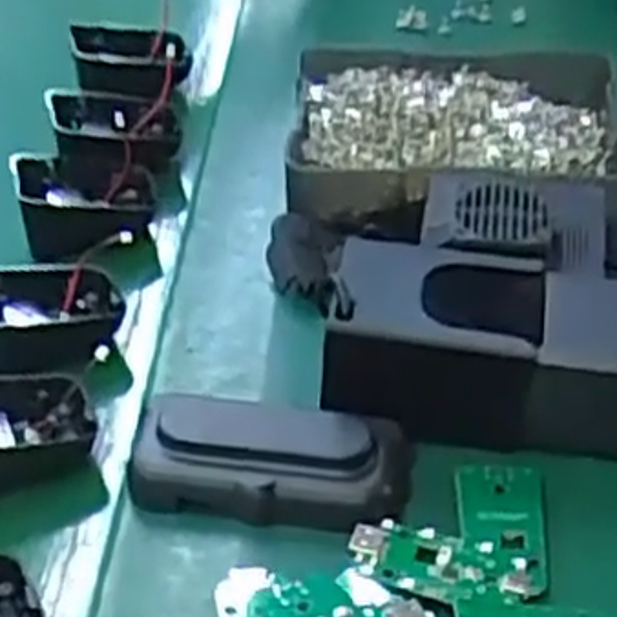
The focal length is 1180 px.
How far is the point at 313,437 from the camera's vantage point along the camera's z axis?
0.451 metres

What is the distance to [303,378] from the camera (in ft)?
1.824

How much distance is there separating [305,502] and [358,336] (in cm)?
6.6

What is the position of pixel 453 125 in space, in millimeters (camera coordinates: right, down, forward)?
(72, -90, 614)

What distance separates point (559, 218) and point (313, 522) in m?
0.182

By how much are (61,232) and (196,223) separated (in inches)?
2.76

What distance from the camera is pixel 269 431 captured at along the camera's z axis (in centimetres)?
45.4

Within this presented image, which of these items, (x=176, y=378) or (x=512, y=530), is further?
(x=176, y=378)

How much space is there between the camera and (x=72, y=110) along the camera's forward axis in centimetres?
65.2

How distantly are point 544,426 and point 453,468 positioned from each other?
0.040 m

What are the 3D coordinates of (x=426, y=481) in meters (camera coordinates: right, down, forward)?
(0.046, 0.067, 0.457)

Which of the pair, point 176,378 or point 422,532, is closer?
point 422,532

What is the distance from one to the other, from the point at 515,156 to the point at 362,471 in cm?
21.2

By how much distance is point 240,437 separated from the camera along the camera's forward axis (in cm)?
45.0

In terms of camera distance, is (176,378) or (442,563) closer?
(442,563)

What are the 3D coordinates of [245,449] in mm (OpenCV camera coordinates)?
(-24, 54, 446)

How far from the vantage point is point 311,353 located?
21.69 inches

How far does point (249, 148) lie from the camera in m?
0.665

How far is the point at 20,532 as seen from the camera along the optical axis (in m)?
0.477

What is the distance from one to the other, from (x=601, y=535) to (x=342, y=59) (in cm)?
30.8

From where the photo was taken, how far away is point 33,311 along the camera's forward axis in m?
0.542
